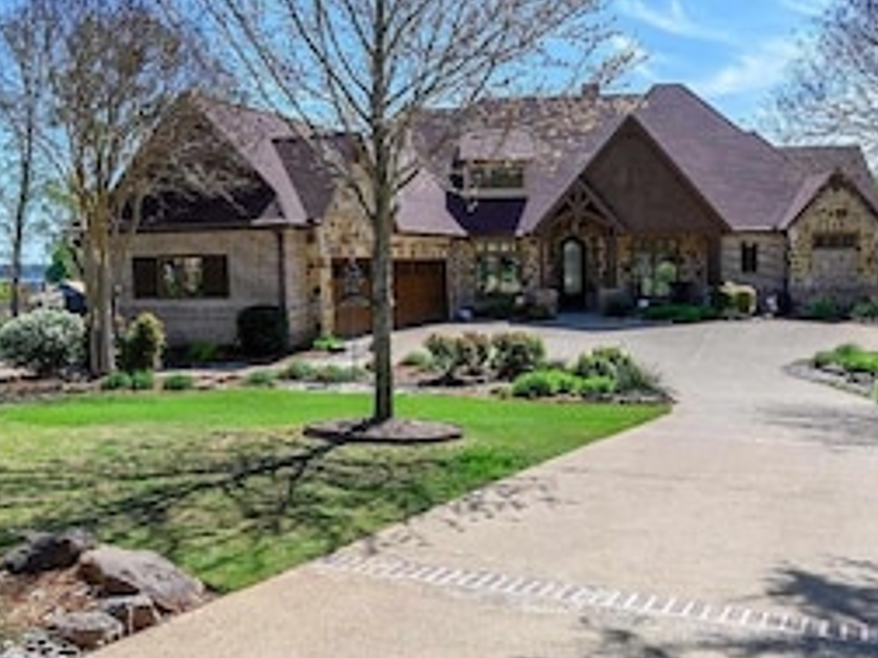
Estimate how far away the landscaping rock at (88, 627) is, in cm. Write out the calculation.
Endpoints: (46, 632), (122, 628)
Physical size ≈ 39.8 cm
Apparent size = √((122 - 46)² + (632 - 628)²) = 76 px
Focal length ≈ 1000 px
Depth = focal length × physical size / apparent size = 1000 × 39.8 / 76 = 523.7 cm
